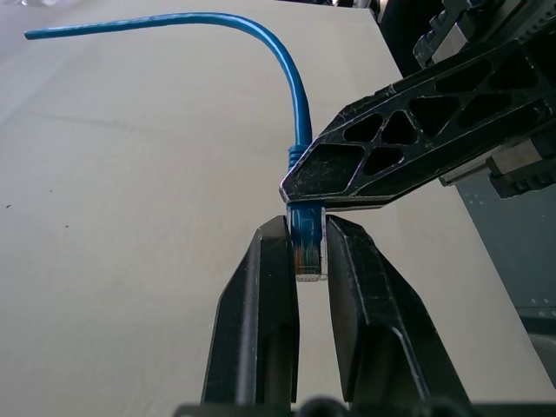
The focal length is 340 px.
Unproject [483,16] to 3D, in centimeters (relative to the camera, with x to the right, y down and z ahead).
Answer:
(6.2, -5.8, 10.1)

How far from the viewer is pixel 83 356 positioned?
14.5 centimetres

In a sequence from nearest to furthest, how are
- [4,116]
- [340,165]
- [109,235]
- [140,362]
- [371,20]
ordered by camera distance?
[340,165]
[140,362]
[109,235]
[4,116]
[371,20]

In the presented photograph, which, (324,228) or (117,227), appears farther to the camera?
(117,227)

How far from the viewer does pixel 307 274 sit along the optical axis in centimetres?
9.6

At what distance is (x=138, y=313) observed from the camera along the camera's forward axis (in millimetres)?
161

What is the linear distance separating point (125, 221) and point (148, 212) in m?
0.014

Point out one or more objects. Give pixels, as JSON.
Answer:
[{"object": "clear plug", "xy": [309, 257]}]

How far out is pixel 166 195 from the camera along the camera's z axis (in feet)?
0.712

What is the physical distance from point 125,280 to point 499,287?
19.6 cm

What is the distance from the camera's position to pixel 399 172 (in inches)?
3.56

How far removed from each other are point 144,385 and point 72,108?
23.6 cm

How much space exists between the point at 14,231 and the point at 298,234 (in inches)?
6.98

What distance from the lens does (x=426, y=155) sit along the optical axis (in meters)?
0.089

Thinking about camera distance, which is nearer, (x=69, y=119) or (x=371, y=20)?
(x=69, y=119)

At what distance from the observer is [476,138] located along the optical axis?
0.291ft

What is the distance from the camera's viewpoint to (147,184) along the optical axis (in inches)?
8.75

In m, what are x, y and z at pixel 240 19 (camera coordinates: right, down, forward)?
(-0.015, -0.077, 0.137)
